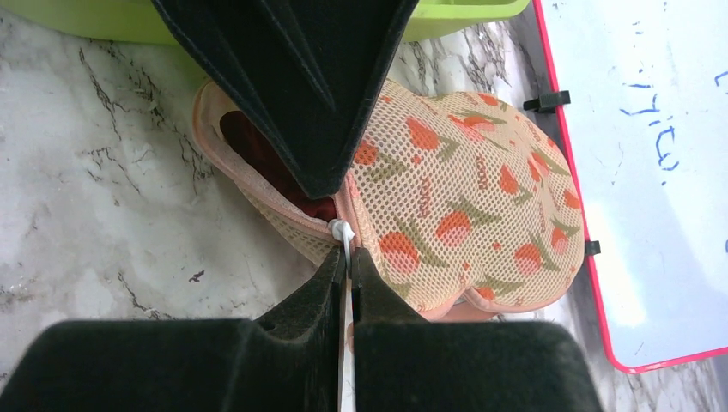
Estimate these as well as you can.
| the bag seen at [464, 196] left or right of hand | right |
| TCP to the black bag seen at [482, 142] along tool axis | no black bag in this image |
